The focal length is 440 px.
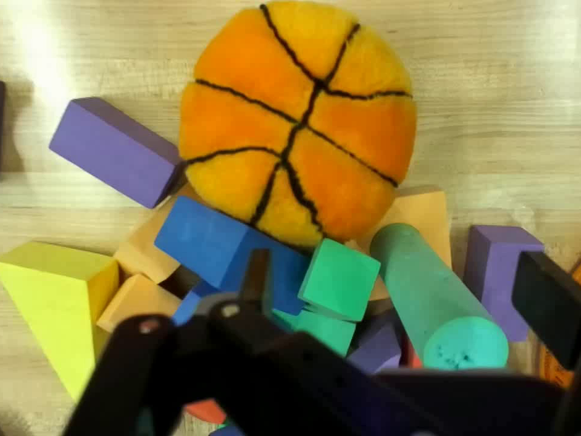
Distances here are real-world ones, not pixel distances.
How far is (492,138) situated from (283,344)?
0.275 metres

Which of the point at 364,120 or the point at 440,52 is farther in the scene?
the point at 440,52

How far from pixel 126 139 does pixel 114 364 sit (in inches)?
8.75

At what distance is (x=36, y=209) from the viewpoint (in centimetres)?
34.9

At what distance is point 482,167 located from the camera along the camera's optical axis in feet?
1.043

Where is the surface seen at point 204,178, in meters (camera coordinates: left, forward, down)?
(0.045, 0.239, -0.021)

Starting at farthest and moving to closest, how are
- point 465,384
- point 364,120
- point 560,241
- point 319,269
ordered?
1. point 560,241
2. point 319,269
3. point 364,120
4. point 465,384

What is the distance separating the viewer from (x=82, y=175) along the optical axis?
338 mm

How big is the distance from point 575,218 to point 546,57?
4.79 inches

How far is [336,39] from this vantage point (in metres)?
0.210

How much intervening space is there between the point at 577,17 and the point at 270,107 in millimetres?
226

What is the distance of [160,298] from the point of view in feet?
1.069

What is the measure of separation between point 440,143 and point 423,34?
0.075m

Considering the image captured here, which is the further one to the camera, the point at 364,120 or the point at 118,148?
the point at 118,148

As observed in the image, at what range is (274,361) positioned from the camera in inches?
3.49

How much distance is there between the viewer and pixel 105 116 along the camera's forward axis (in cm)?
29.7

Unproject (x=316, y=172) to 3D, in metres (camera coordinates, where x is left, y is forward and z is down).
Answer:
(-0.013, 0.218, -0.022)

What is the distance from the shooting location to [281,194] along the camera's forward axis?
0.225m

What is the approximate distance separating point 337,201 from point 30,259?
23.6 centimetres

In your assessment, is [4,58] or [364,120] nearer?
[364,120]

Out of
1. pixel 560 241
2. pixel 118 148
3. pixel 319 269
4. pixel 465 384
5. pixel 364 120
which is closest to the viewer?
pixel 465 384

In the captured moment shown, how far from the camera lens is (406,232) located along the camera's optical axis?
0.953ft

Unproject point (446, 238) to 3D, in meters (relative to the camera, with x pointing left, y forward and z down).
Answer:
(-0.112, 0.314, 0.015)
